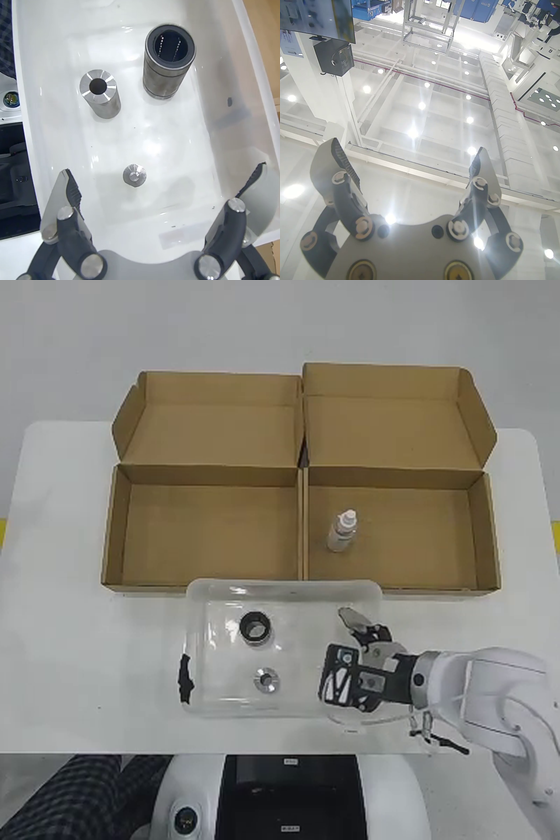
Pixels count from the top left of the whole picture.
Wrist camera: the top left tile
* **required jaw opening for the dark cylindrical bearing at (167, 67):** 48 millimeters
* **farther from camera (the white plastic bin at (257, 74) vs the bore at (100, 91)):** the bore
